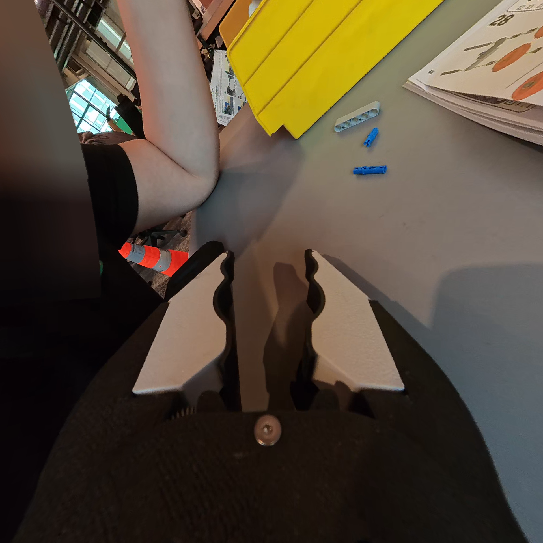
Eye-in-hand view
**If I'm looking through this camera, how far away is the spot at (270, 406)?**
roughly 14.5 cm

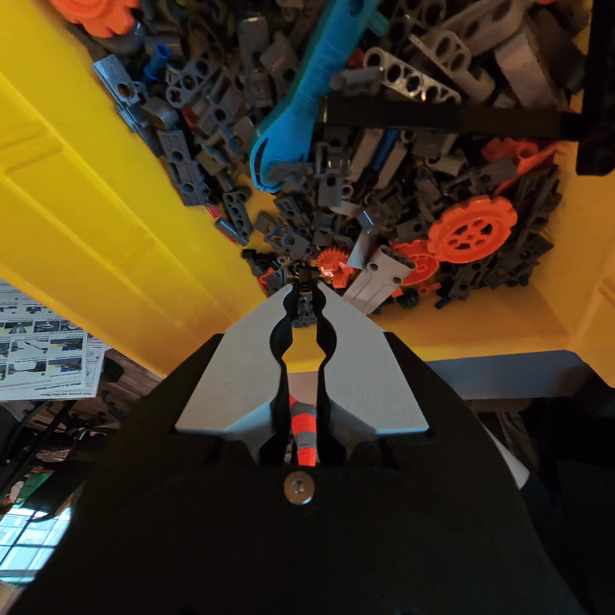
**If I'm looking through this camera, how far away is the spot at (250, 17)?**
roughly 9.3 cm

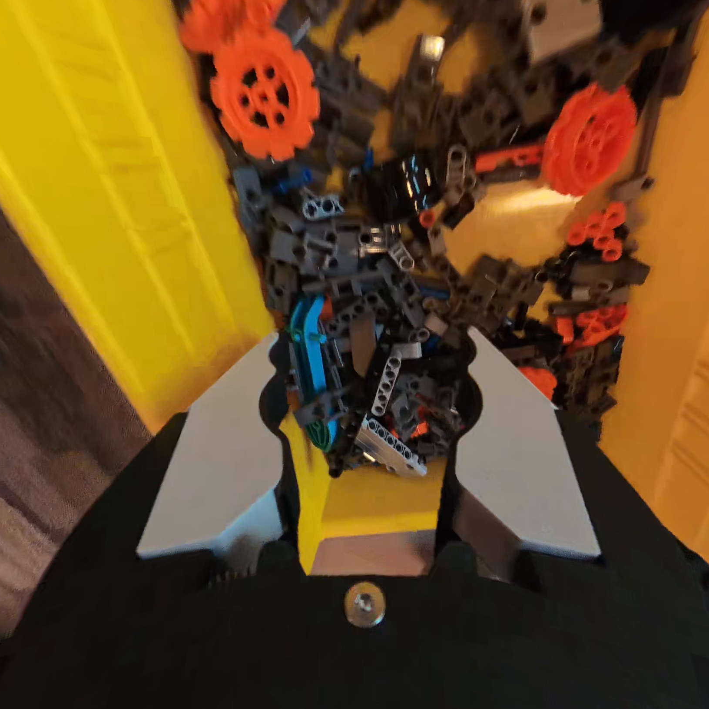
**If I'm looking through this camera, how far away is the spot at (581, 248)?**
roughly 16.5 cm

